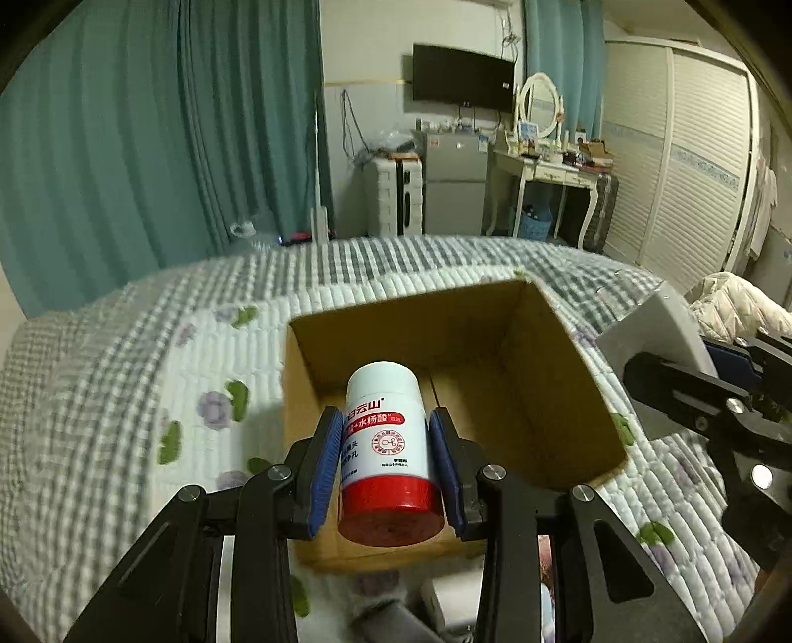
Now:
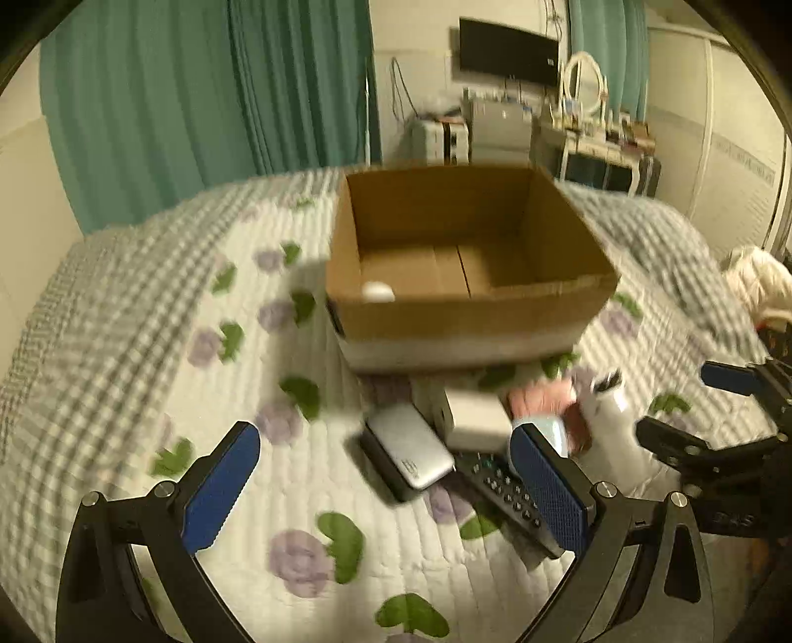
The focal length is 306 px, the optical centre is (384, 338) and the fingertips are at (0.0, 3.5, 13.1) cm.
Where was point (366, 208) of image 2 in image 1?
[320, 355]
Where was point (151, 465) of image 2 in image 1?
out of view
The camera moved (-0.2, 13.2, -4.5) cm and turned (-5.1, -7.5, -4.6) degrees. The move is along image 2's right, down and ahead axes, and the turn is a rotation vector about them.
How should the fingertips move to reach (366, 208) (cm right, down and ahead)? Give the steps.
In image 1: (320, 355)
Lens distortion: too large to triangulate
Depth: about 31.2 cm
Right of the camera: about -2.0 cm
Down from the camera: about -14.3 cm
From the fingertips = (right, down, depth) - fingertips = (-2.0, -14.3, 31.2) - (0.0, 3.5, 13.1) = (-2.0, -17.8, 18.1) cm
Is that point where the fingertips would close? no
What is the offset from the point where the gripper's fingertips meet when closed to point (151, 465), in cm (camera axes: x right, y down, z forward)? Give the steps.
In image 1: out of view, so can't triangulate
Depth: about 16.0 cm
Right of the camera: about -17.0 cm
Down from the camera: about 9.2 cm
From the fingertips = (right, down, depth) - fingertips = (-17.0, 9.2, 16.0) - (0.0, 3.5, 13.1) = (-17.0, 5.7, 2.9) cm
Is that point where the fingertips would close? no
